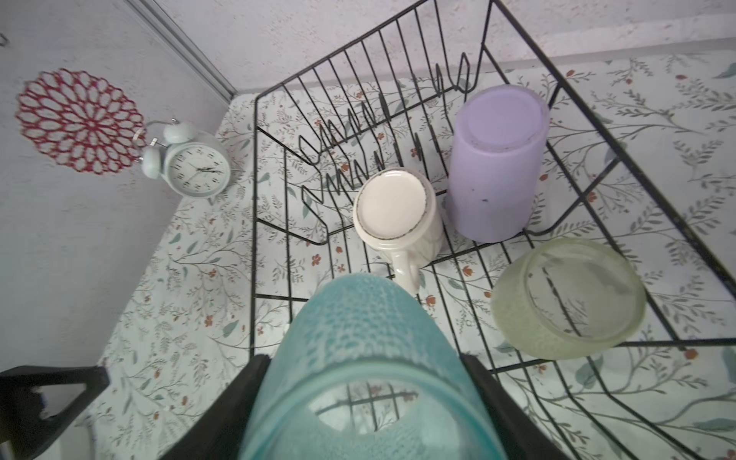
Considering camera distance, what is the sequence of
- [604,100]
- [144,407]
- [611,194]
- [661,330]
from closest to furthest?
[661,330] → [611,194] → [604,100] → [144,407]

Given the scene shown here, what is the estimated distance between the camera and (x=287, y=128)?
52.4 centimetres

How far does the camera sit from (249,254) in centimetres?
43.7

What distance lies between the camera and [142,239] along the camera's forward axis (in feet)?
1.889

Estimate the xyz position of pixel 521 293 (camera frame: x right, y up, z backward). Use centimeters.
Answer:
(9.5, -4.0, -15.6)

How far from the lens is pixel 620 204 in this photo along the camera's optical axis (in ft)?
0.888

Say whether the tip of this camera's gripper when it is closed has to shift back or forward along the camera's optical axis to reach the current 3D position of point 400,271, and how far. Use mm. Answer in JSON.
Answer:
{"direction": "forward", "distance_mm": 144}

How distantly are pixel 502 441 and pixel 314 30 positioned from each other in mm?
572

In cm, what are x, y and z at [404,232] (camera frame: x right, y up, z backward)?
(3.4, -0.7, -22.9)

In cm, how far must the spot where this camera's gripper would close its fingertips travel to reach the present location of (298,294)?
30.1

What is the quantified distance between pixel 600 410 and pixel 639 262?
0.134 m

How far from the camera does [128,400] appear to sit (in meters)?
0.419

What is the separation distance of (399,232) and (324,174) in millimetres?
248

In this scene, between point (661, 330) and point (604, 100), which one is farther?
point (604, 100)

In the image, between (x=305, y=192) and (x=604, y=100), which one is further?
(x=305, y=192)

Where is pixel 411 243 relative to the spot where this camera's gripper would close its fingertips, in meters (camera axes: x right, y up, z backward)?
(0.042, 0.034, -0.135)

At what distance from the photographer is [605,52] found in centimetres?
35.0

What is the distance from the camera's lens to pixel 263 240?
1.439ft

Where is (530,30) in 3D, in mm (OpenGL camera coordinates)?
(238, 261, -370)

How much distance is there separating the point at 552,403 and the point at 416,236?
0.190 meters

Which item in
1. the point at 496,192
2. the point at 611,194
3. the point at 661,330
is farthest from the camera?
the point at 611,194

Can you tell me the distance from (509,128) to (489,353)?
0.204 m

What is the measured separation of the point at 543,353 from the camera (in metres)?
0.180

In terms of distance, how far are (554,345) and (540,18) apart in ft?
1.344

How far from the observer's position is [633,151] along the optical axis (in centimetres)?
28.3

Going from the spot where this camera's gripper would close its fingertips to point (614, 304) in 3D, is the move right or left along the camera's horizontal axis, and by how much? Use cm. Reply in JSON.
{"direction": "right", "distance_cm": 13.5}
